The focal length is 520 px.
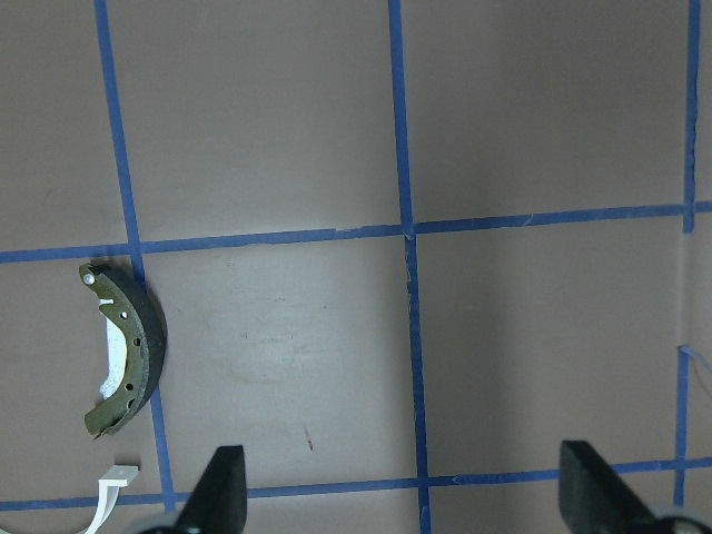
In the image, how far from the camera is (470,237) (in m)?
0.444

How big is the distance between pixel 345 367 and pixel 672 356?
296 millimetres

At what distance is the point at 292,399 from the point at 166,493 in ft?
0.508

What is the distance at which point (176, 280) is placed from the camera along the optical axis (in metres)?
0.452

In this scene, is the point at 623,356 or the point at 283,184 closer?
the point at 283,184

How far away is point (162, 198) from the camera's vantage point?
0.437 m

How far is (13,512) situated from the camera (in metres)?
0.501

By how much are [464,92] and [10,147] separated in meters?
0.375

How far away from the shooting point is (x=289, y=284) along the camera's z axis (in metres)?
0.453

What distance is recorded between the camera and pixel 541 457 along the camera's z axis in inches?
19.22

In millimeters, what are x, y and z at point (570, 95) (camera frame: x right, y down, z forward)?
(165, -140, 418)

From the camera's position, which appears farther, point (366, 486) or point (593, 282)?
point (366, 486)

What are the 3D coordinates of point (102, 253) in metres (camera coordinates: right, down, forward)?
(-0.225, -0.014, 0.446)

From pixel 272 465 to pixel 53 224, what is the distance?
289mm

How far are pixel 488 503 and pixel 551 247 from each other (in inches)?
9.99

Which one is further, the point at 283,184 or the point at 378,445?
the point at 378,445

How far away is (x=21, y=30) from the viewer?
40.6 centimetres

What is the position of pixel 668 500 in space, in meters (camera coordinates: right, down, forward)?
(0.292, 0.223, 0.498)

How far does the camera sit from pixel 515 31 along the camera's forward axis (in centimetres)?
40.7

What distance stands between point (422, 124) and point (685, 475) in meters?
0.414

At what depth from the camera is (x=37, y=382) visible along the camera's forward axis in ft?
1.543
